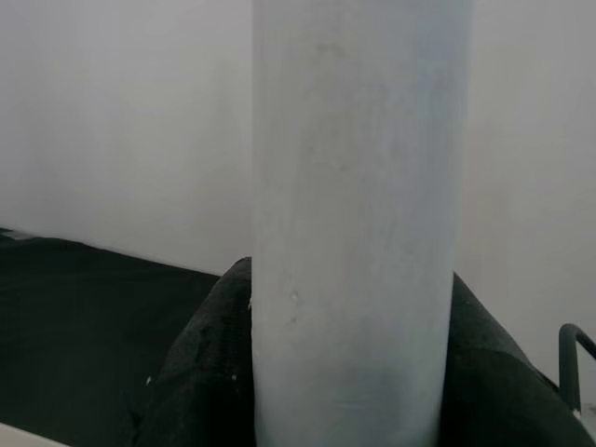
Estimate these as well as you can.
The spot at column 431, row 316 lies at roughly 6.0 centimeters from the camera.
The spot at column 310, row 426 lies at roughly 5.8 centimeters from the camera.
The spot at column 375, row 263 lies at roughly 5.5 centimeters from the camera.
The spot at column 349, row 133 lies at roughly 5.6 centimeters from the camera.
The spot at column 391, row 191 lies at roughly 5.6 centimeters from the camera.
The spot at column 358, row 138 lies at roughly 5.6 centimeters from the camera.
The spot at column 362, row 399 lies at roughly 5.7 centimeters from the camera.
